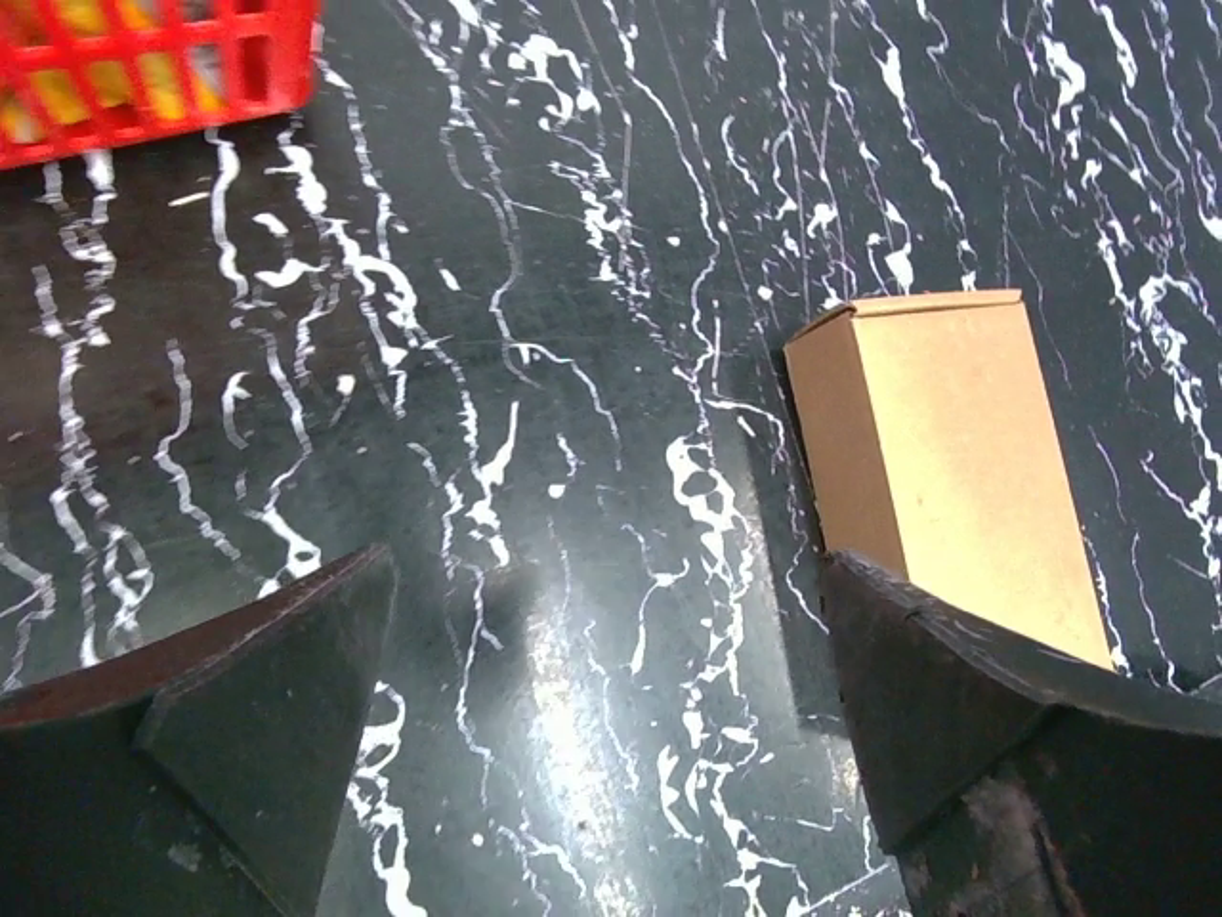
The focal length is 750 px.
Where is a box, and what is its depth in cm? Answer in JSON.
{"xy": [936, 459], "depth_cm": 29.5}
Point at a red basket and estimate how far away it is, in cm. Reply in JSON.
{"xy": [260, 39], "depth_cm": 23.7}
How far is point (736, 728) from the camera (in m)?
0.307
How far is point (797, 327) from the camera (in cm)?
34.6
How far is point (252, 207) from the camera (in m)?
0.282
